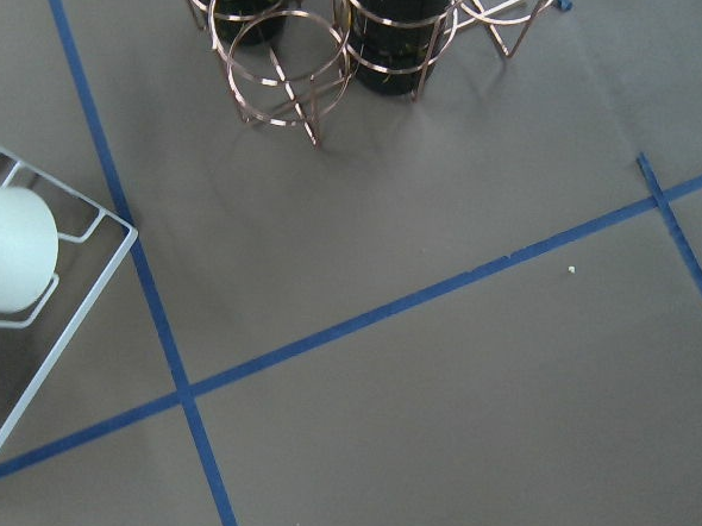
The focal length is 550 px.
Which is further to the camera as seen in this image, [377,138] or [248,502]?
[377,138]

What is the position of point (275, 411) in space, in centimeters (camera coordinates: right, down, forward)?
(-5.6, 11.0, 41.0)

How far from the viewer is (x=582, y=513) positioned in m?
0.406

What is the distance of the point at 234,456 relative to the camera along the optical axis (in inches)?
15.90

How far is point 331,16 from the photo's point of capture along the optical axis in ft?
1.515

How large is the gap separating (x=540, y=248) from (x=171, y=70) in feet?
1.080

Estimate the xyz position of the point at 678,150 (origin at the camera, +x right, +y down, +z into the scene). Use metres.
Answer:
(0.269, -0.092, 0.453)

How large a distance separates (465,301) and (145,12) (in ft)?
1.158

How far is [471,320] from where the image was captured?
0.425 meters

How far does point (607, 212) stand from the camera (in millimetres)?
443

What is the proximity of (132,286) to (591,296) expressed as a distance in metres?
0.354

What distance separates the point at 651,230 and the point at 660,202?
2.5 cm

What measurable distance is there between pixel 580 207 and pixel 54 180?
0.409 metres

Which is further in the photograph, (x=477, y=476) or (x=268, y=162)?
(x=268, y=162)

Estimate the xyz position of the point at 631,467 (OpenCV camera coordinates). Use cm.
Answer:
(20.8, 15.2, 41.2)

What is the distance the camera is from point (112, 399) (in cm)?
40.7

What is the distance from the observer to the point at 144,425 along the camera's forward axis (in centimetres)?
40.5

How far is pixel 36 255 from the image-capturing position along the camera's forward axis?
1.073 feet

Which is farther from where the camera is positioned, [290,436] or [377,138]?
[377,138]

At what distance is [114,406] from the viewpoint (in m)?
0.406

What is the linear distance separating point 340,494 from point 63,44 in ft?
1.370
